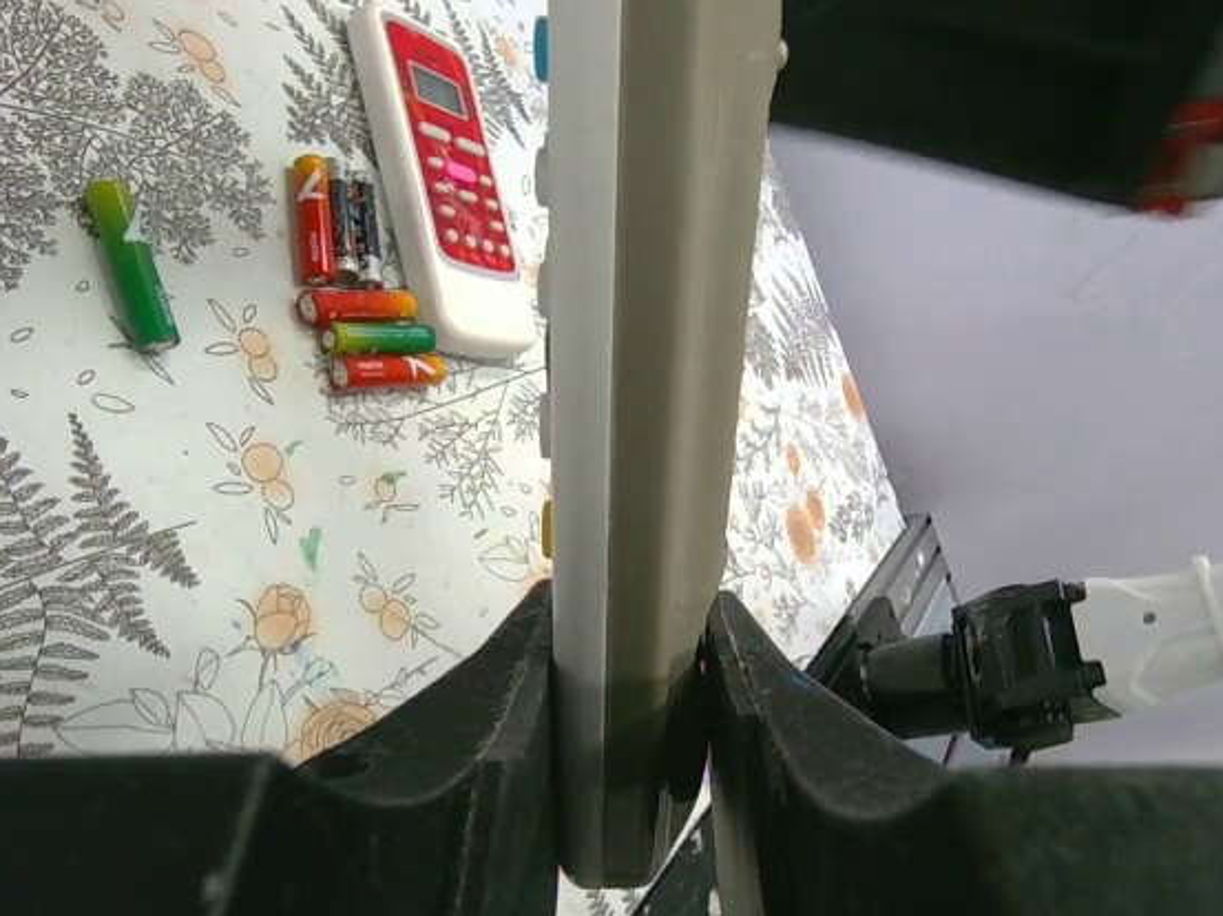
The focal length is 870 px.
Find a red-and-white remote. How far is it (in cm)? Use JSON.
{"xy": [412, 74], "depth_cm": 31.9}
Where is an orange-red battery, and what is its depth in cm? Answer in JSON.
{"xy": [319, 306], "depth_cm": 26.2}
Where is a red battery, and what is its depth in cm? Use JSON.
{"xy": [352, 372], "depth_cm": 26.6}
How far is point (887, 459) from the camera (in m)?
0.805
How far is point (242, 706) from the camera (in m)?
0.218
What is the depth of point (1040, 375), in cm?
73.0
